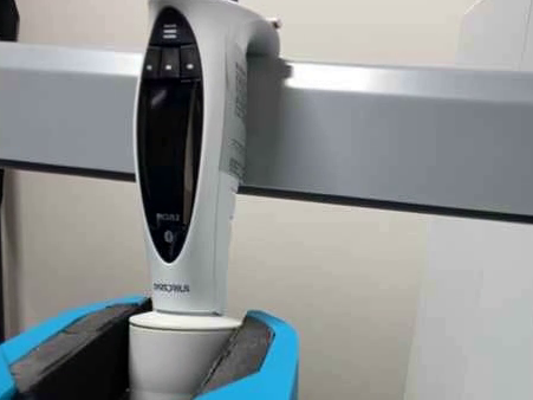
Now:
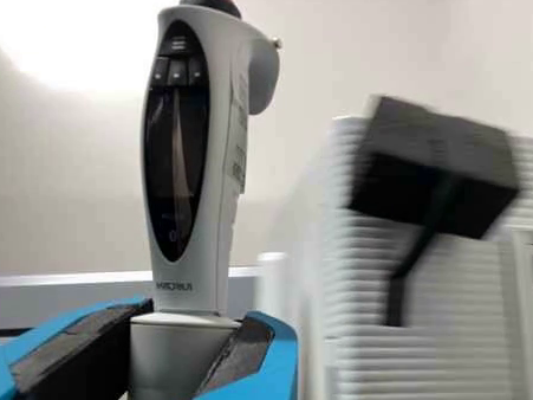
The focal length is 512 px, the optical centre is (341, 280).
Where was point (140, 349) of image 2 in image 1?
moved
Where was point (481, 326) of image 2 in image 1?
out of view
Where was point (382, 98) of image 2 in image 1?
out of view
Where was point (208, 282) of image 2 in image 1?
moved
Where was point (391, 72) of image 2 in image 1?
out of view
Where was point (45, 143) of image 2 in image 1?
out of view
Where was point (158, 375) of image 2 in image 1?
moved
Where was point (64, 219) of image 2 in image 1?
out of view
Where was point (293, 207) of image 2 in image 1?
out of view
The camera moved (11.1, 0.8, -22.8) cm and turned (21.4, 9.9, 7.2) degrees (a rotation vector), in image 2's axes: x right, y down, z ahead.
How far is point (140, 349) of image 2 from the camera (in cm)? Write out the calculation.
In image 1: it moved, so can't triangulate
Depth ≈ 12.0 cm
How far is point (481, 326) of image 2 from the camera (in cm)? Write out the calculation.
In image 1: out of view, so can't triangulate
Depth ≈ 35.3 cm
